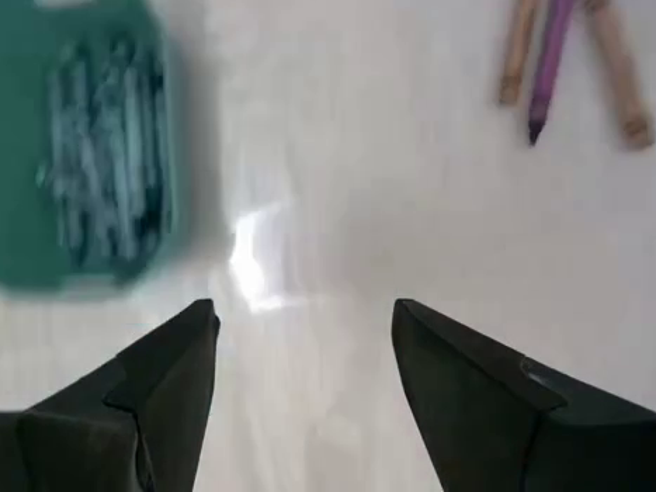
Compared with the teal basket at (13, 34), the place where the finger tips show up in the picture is lower.
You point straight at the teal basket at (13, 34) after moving 142 millimetres left and 78 millimetres up.
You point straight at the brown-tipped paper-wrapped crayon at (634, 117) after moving 160 millimetres right and 39 millimetres up.
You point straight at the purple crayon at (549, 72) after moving 125 millimetres right and 59 millimetres up.
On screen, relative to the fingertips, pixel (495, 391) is lower.
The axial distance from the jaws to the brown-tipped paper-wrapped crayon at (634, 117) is 118 millimetres.
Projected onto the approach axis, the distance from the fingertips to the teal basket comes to 163 millimetres.
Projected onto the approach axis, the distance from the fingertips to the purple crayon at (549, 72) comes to 131 millimetres.
